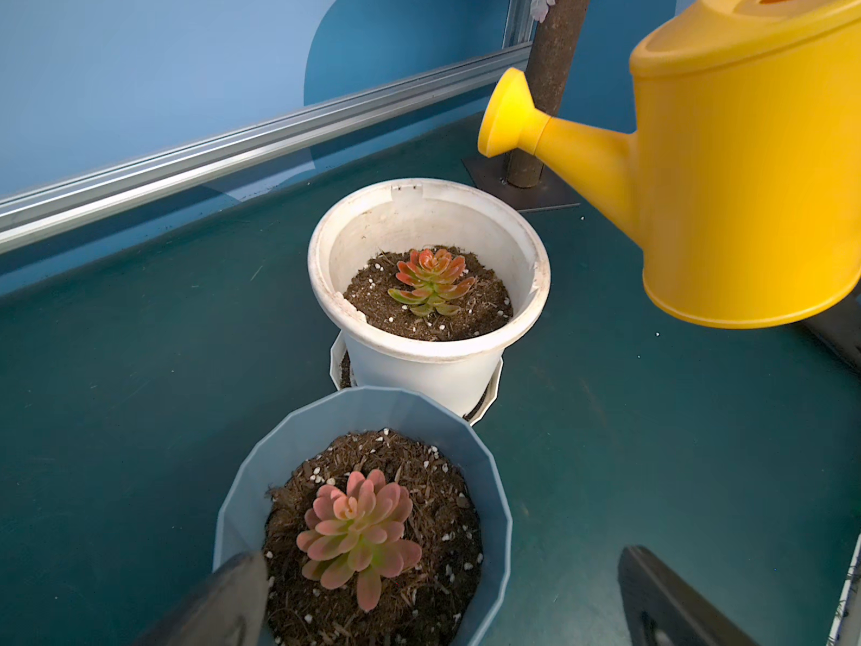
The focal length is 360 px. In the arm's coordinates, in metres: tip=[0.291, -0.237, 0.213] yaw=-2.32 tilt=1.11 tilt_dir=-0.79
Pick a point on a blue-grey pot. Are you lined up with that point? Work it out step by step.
Blue-grey pot: at (290, 439)
Going straight down, the gripper lands at: (417, 603)
Error right in the image ≈ -0.077 m
Error up in the image ≈ 0.064 m
Image right, in the arm's axes = (cos(yaw), sin(yaw)) = (cos(-2.32), sin(-2.32)) = (-0.681, -0.732)
Image up, in the arm's axes = (-sin(yaw), cos(yaw)) = (0.732, -0.681)
Move = error right × image right + error up × image up = -0.077 × (-0.681, -0.732) + 0.064 × (0.732, -0.681) = (0.099, 0.013) m
Goal = tip + move = (0.291, -0.237) + (0.099, 0.013) = (0.390, -0.224) m
Length of the move = √(0.099² + 0.013²) = 0.100 m
Lined up (within 0.02 m)? 0.100 ≥ 0.02, so no
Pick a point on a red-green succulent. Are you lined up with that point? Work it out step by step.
Red-green succulent: at (431, 282)
Going straight down, the gripper lands at: (417, 603)
Error right in the image ≈ -0.003 m
Error up in the image ≈ 0.181 m
Image right, in the arm's axes = (cos(yaw), sin(yaw)) = (cos(-2.32), sin(-2.32)) = (-0.681, -0.732)
Image up, in the arm's axes = (-sin(yaw), cos(yaw)) = (0.732, -0.681)
Move = error right × image right + error up × image up = -0.003 × (-0.681, -0.732) + 0.181 × (0.732, -0.681) = (0.135, -0.121) m
Goal = tip + move = (0.291, -0.237) + (0.135, -0.121) = (0.426, -0.358) m
Length of the move = √(0.135² + (-0.121)²) = 0.181 m
Lined up (within 0.02 m)? 0.181 ≥ 0.02, so no
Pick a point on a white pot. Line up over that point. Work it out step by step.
White pot: at (425, 367)
Going straight down, the gripper lands at: (417, 603)
Error right in the image ≈ -0.005 m (measured in the arm's xy plane; from this camera angle, the point appears right of the landing spot)
Error up in the image ≈ 0.103 m
Image right, in the arm's axes = (cos(yaw), sin(yaw)) = (cos(-2.32), sin(-2.32)) = (-0.681, -0.732)
Image up, in the arm's axes = (-sin(yaw), cos(yaw)) = (0.732, -0.681)
Move = error right × image right + error up × image up = -0.005 × (-0.681, -0.732) + 0.103 × (0.732, -0.681) = (0.079, -0.066) m
Goal = tip + move = (0.291, -0.237) + (0.079, -0.066) = (0.370, -0.303) m
Length of the move = √(0.079² + (-0.066)²) = 0.103 m
Lined up already (within 0.02 m)? 0.103 ≥ 0.02, so no
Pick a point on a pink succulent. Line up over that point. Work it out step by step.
Pink succulent: at (358, 530)
Going straight down, the gripper lands at: (417, 603)
Error right in the image ≈ -0.035 m
Error up in the image ≈ 0.023 m
Image right, in the arm's axes = (cos(yaw), sin(yaw)) = (cos(-2.32), sin(-2.32)) = (-0.681, -0.732)
Image up, in the arm's axes = (-sin(yaw), cos(yaw)) = (0.732, -0.681)
Move = error right × image right + error up × image up = -0.035 × (-0.681, -0.732) + 0.023 × (0.732, -0.681) = (0.041, 0.010) m
Goal = tip + move = (0.291, -0.237) + (0.041, 0.010) = (0.332, -0.227) m
Length of the move = √(0.041² + 0.010²) = 0.042 m
Lined up already (within 0.02 m)? 0.042 ≥ 0.02, so no
